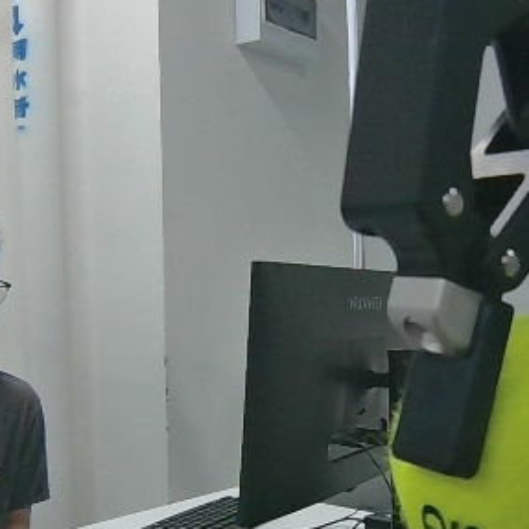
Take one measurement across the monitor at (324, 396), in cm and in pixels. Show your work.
Real size ≈ 31.2 cm
Opposite edges: (319, 500), (332, 268)
Apparent size = sqrt((332 - 319)^2 + (500 - 268)^2) = 232 px
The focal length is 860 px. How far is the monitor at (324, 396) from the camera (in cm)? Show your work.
Depth = focal length * real size / apparent size = 860 * 31.2 / 232 = 115.7 cm
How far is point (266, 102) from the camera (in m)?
2.462
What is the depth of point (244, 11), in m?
2.348
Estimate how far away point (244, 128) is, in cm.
240.4
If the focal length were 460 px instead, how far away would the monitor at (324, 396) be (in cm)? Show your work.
Depth = focal length * real size / apparent size = 460 * 31.2 / 232 = 61.9 cm
